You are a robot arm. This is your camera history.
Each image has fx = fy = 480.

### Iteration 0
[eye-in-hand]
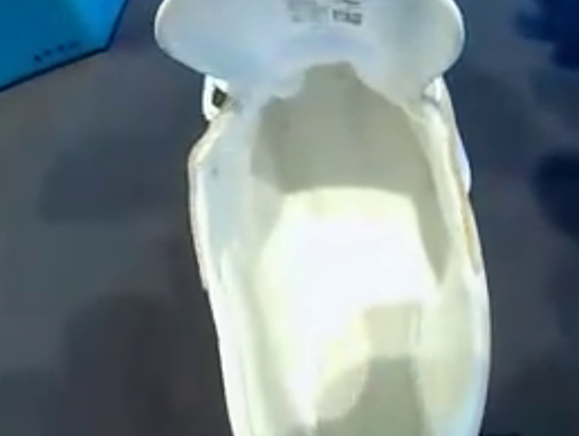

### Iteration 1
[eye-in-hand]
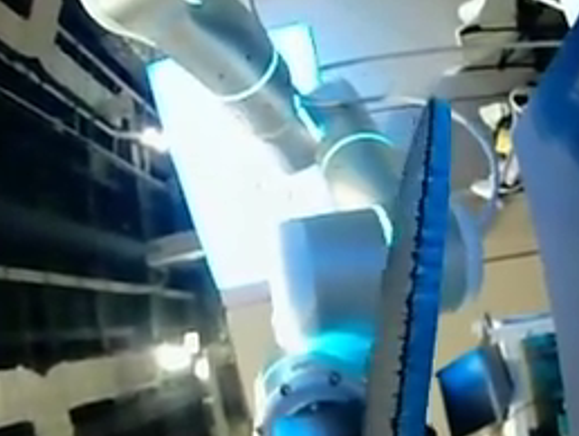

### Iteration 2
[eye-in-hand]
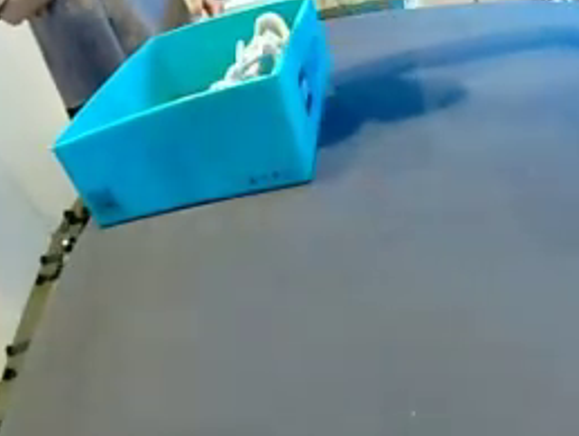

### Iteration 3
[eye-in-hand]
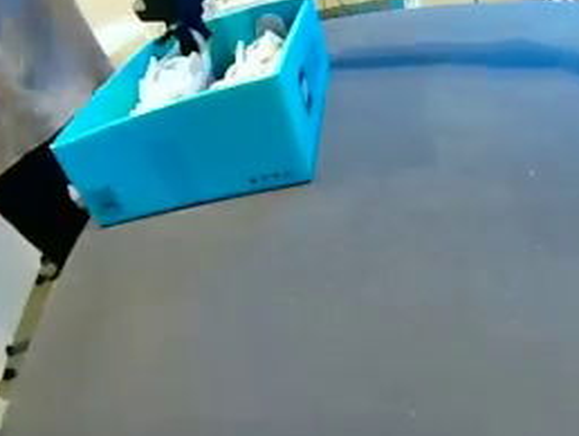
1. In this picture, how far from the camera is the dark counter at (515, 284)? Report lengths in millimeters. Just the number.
360
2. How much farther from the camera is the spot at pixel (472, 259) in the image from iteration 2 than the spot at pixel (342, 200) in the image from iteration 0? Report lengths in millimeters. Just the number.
164
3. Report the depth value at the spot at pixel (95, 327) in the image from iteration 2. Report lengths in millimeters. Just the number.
478
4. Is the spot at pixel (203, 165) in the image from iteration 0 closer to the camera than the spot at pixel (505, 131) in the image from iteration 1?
Yes.
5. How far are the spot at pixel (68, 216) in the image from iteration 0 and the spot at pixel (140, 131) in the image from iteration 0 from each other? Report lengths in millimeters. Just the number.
73
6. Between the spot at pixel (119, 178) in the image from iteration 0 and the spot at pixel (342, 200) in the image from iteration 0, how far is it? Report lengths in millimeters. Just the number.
152
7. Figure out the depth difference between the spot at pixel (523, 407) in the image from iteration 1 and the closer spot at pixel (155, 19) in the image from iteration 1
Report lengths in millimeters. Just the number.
1048
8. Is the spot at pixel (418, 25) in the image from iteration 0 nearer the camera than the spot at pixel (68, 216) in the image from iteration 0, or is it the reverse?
spot at pixel (418, 25) in the image from iteration 0
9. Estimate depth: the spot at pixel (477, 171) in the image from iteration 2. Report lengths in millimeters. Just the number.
485
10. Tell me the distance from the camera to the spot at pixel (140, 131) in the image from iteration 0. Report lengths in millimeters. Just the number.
309
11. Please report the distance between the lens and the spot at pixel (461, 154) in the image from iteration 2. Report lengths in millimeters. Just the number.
516
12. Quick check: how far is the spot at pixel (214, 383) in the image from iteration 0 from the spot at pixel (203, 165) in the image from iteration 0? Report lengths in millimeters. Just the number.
133
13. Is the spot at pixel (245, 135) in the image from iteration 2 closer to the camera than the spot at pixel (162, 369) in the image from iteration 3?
No.
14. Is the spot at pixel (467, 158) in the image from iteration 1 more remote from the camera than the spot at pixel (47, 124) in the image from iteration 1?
No.
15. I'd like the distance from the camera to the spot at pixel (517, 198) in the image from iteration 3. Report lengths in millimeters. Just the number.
436
